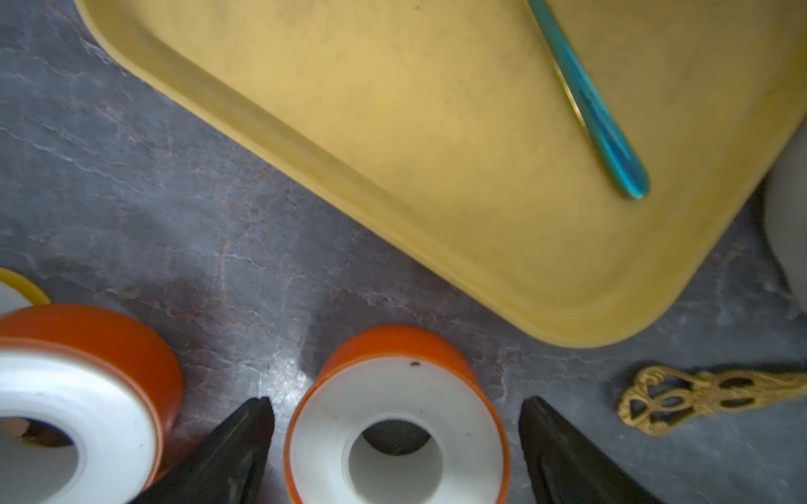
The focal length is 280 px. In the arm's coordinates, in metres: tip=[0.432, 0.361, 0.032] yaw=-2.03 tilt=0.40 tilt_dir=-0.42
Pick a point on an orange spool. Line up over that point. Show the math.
Orange spool: at (392, 379)
Where the gripper would land: (397, 412)
Gap right in the picture ≈ -0.001 m
Gap up in the picture ≈ 0.013 m
Picture right, in the arm's axes = (cos(yaw), sin(yaw)) = (cos(-2.03), sin(-2.03)) = (-0.443, -0.896)
Picture up, in the arm's axes = (-sin(yaw), cos(yaw)) = (0.896, -0.443)
Move = gap right × picture right + gap up × picture up = -0.001 × (-0.443, -0.896) + 0.013 × (0.896, -0.443) = (0.012, -0.005) m
Goal = tip + move = (0.432, 0.361) + (0.012, -0.005) = (0.444, 0.356) m
Length of the move = √(0.012² + (-0.005)²) = 0.013 m
Already lined up (within 0.02 m)? 0.013 < 0.02, so yes
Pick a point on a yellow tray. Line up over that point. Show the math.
Yellow tray: at (437, 174)
Where the gripper would land: (397, 412)
Gap right in the picture ≈ 0.014 m
Gap up in the picture ≈ 0.076 m
Picture right, in the arm's axes = (cos(yaw), sin(yaw)) = (cos(-2.03), sin(-2.03)) = (-0.443, -0.896)
Picture up, in the arm's axes = (-sin(yaw), cos(yaw)) = (0.896, -0.443)
Move = gap right × picture right + gap up × picture up = 0.014 × (-0.443, -0.896) + 0.076 × (0.896, -0.443) = (0.062, -0.046) m
Goal = tip + move = (0.432, 0.361) + (0.062, -0.046) = (0.494, 0.315) m
Length of the move = √(0.062² + (-0.046)²) = 0.077 m
Already lined up (within 0.02 m)? 0.077 ≥ 0.02, so no
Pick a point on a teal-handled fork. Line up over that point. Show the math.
Teal-handled fork: at (598, 108)
Where the gripper would land: (397, 412)
Gap right in the picture ≈ 0.068 m
Gap up in the picture ≈ 0.096 m
Picture right, in the arm's axes = (cos(yaw), sin(yaw)) = (cos(-2.03), sin(-2.03)) = (-0.443, -0.896)
Picture up, in the arm's axes = (-sin(yaw), cos(yaw)) = (0.896, -0.443)
Move = gap right × picture right + gap up × picture up = 0.068 × (-0.443, -0.896) + 0.096 × (0.896, -0.443) = (0.056, -0.103) m
Goal = tip + move = (0.432, 0.361) + (0.056, -0.103) = (0.488, 0.258) m
Length of the move = √(0.056² + (-0.103)²) = 0.117 m
Already lined up (within 0.02 m)? 0.117 ≥ 0.02, so no
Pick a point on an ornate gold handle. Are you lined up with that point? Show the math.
Ornate gold handle: at (699, 392)
Where the gripper would land: (397, 412)
Gap right in the picture ≈ 0.114 m
Gap up in the picture ≈ 0.001 m
Picture right, in the arm's axes = (cos(yaw), sin(yaw)) = (cos(-2.03), sin(-2.03)) = (-0.443, -0.896)
Picture up, in the arm's axes = (-sin(yaw), cos(yaw)) = (0.896, -0.443)
Move = gap right × picture right + gap up × picture up = 0.114 × (-0.443, -0.896) + 0.001 × (0.896, -0.443) = (-0.050, -0.103) m
Goal = tip + move = (0.432, 0.361) + (-0.050, -0.103) = (0.382, 0.258) m
Length of the move = √((-0.050)² + (-0.103)²) = 0.114 m
Lined up (within 0.02 m)? 0.114 ≥ 0.02, so no
